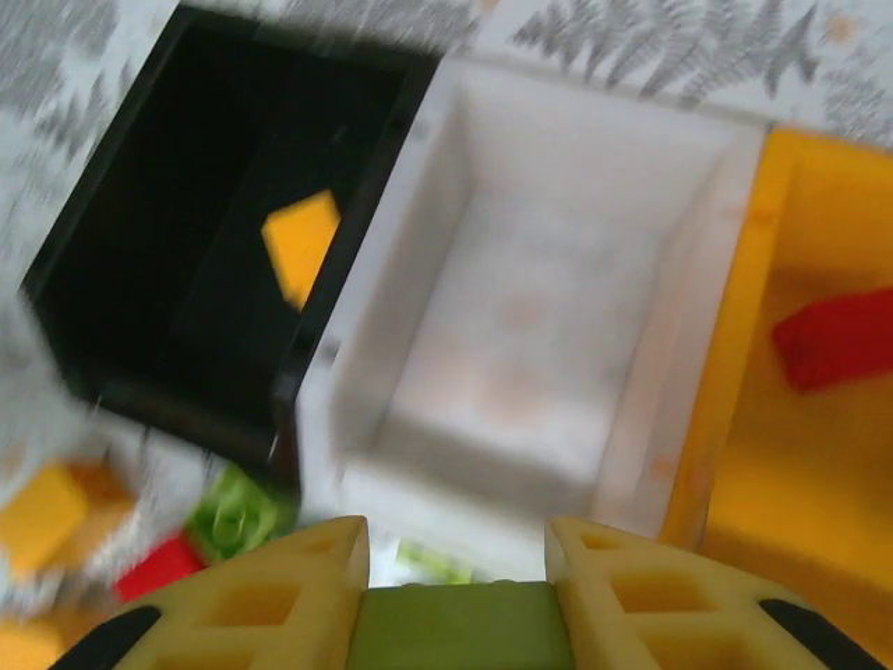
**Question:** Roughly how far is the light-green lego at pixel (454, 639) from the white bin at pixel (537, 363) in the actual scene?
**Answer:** Approx. 18.7 centimetres.

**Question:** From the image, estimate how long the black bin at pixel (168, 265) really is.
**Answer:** Approx. 17.5 centimetres.

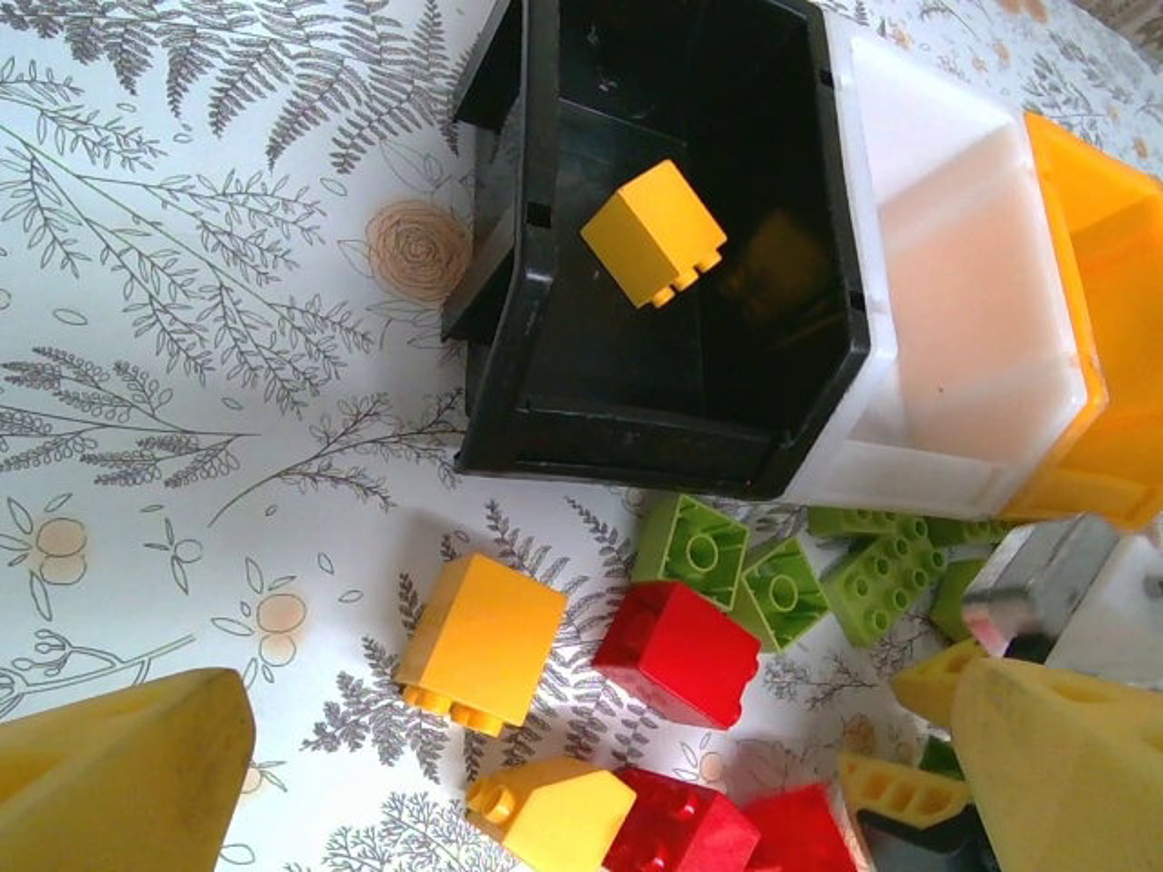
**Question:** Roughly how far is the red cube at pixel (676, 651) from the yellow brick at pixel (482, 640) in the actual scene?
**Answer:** Approx. 6.3 centimetres.

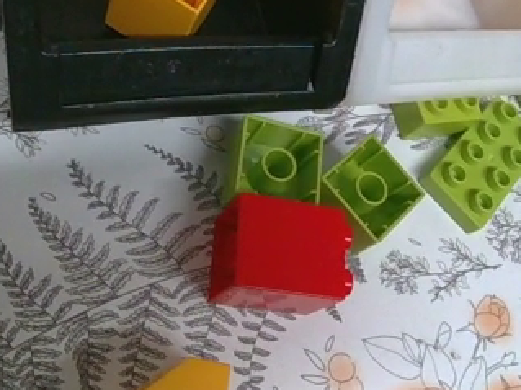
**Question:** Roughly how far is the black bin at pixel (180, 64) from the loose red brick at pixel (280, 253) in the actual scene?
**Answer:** Approx. 7.1 centimetres.

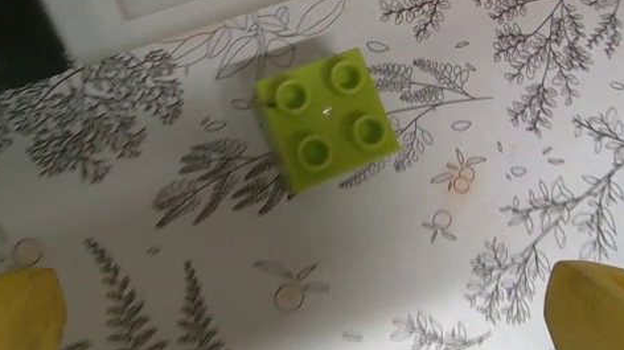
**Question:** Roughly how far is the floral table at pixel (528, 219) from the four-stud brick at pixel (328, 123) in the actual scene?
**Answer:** Approx. 7.6 centimetres.

